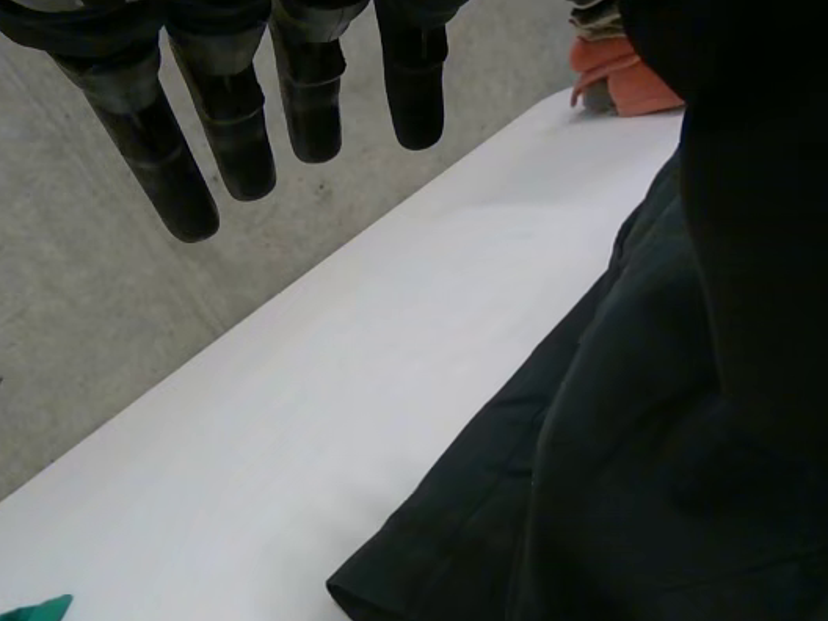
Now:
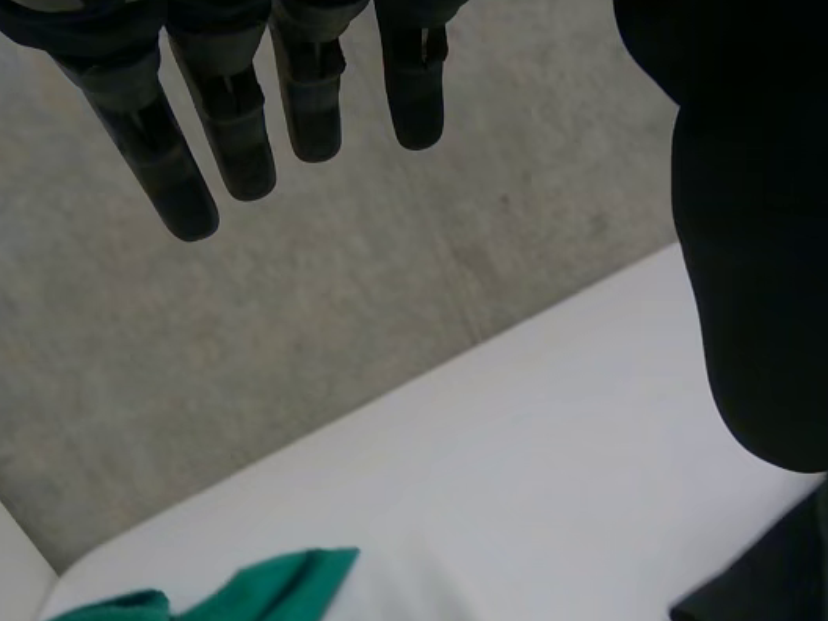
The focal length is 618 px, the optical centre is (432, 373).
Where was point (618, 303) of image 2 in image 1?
[347, 270]
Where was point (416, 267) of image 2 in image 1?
[127, 265]
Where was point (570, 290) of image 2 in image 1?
[307, 264]
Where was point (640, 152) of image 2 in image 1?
[350, 115]
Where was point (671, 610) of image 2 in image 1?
[328, 585]
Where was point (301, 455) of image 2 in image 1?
[27, 499]
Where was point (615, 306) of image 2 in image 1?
[345, 274]
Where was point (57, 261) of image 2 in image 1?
out of view
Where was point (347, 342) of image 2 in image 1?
[62, 362]
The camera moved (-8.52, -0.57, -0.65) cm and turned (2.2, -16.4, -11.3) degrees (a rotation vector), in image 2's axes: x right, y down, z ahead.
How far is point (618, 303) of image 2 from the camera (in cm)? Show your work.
In image 1: (347, 270)
Lens distortion: small
Without the rotation = (347, 270) rotated by (-2.2, 16.4, 11.3) degrees = (544, 297)
Disparity in x = 544 - 618 = -74 px
Pixels from centre = 544 - 432 = 112 px
Depth = (focal length × move right - pixels from centre × move ahead) / disparity = (618 × (-8.52) - 112 × (-0.65)) / (-74) = (-5265.36 - (-72.8)) / (-74) = -5192.56 / (-74) = 70.2 cm
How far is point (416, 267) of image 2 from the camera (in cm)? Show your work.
In image 1: (127, 265)
Lens distortion: small
Without the rotation = (127, 265) rotated by (-2.2, 16.4, 11.3) degrees = (346, 262)
Disparity in x = 346 - 416 = -70 px
Pixels from centre = 346 - 432 = -86 px
Depth = (focal length × move right - pixels from centre × move ahead) / disparity = (618 × (-8.52) - (-86) × (-0.65)) / (-70) = (-5265.36 - 55.9) / (-70) = -5321.26 / (-70) = 76.0 cm
